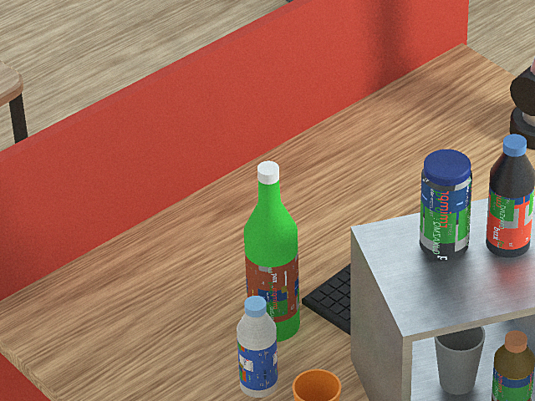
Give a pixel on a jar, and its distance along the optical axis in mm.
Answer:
(445, 204), 2500 mm

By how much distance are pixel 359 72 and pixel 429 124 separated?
145 mm

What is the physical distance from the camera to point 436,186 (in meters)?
2.489

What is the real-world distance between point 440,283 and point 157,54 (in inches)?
85.81

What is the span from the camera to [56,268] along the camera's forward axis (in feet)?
9.701

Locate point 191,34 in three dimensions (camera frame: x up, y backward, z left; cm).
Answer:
(40.0, -467.0, 18.2)

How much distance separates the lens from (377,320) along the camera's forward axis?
258.5 cm

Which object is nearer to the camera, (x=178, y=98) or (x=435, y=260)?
(x=435, y=260)

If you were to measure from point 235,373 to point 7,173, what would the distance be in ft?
1.432

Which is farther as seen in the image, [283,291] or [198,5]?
[198,5]

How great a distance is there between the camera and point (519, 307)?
250.0cm

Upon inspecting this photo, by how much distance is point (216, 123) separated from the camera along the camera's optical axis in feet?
9.953

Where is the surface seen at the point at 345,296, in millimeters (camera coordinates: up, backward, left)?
(-142, -2875, -116)

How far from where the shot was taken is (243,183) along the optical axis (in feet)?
10.164

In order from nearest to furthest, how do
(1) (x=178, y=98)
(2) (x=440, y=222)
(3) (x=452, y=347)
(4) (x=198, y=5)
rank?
(2) (x=440, y=222)
(3) (x=452, y=347)
(1) (x=178, y=98)
(4) (x=198, y=5)

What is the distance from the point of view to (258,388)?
2.733m

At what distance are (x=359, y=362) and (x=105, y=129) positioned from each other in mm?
515

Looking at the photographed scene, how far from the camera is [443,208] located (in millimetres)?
2506
